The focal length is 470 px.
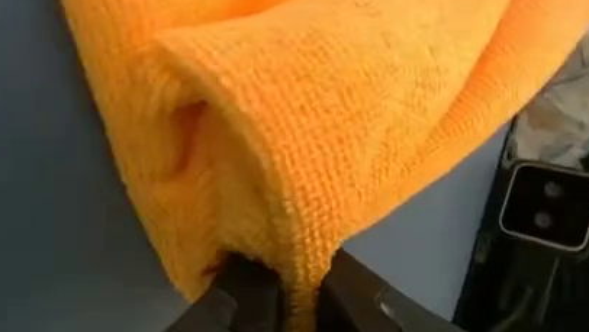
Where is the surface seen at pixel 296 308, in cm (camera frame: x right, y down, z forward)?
(0.0, 2.5, 8.2)

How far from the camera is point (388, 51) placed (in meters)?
0.103

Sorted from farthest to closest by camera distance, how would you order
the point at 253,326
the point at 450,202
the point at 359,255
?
1. the point at 450,202
2. the point at 359,255
3. the point at 253,326

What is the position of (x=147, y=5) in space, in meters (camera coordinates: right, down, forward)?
(-0.030, -0.032, 0.091)

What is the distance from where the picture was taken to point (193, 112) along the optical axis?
0.092 m

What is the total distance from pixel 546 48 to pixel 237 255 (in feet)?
0.413

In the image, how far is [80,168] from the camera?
9.2 cm

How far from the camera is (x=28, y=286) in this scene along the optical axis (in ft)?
0.286

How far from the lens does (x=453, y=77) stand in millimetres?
119

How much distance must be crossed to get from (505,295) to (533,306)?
0.60 inches

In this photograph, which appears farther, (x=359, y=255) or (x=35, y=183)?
(x=359, y=255)

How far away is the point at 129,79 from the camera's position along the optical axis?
0.295 ft

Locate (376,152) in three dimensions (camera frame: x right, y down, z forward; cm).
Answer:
(1.6, -0.3, 9.7)

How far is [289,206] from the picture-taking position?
8.0 centimetres

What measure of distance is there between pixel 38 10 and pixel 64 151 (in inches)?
1.05

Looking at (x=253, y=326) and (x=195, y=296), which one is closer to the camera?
(x=253, y=326)

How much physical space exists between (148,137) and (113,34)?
2.1 cm

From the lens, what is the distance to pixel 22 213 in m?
0.084

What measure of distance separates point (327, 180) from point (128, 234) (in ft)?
0.162

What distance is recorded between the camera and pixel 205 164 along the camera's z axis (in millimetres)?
94

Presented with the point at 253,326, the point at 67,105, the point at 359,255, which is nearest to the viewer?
the point at 253,326

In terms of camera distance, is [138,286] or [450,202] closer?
[138,286]
